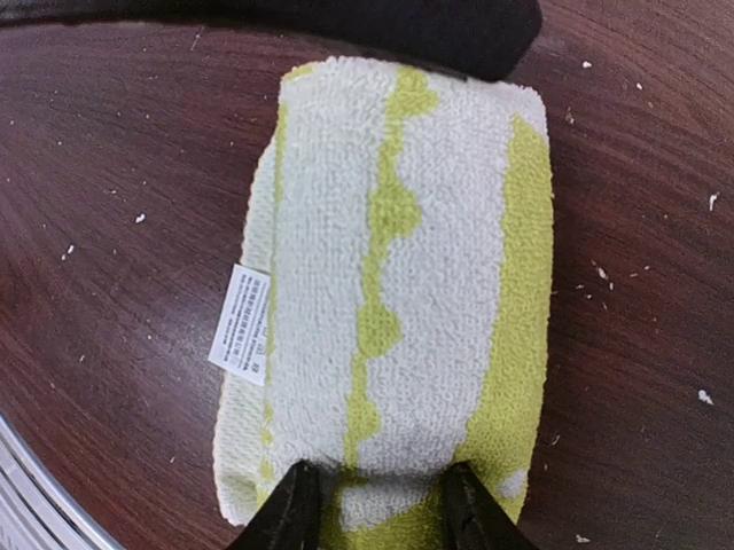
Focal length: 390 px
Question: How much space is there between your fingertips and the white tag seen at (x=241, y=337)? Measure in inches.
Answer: 2.5

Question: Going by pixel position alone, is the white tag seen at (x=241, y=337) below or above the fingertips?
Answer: above

